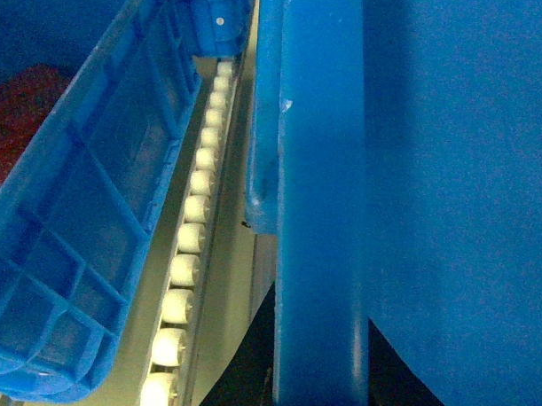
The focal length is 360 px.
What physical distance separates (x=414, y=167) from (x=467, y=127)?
4.5 cm

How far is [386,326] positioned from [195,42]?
46.8cm

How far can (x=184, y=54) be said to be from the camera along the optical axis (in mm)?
443

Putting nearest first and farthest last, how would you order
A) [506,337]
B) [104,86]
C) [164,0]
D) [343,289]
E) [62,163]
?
[343,289] < [506,337] < [62,163] < [104,86] < [164,0]

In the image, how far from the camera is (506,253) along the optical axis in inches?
8.20

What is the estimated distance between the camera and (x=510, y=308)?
7.89 inches

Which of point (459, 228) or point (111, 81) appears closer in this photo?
point (459, 228)

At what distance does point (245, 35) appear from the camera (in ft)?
1.756

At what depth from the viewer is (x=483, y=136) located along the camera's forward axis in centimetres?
22.3

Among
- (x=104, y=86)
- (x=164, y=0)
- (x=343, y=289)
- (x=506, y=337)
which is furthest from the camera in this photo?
(x=164, y=0)

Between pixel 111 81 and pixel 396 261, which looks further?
pixel 111 81

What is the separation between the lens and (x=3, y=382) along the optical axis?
0.704 feet

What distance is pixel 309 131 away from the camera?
0.213ft

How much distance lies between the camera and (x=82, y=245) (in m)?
0.255

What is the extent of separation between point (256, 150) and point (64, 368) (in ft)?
0.802

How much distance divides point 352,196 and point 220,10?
498 millimetres

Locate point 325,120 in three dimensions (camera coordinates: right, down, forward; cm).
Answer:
(1.0, -1.5, 6.5)

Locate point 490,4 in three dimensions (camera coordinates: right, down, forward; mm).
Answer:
(147, -133, 239)

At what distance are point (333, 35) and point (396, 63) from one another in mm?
184

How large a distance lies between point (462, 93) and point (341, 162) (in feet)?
0.675

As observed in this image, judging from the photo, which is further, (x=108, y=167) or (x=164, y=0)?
(x=164, y=0)

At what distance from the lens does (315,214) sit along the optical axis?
0.063 meters

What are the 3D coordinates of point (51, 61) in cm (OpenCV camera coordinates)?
(-32.6, -21.0, 53.4)
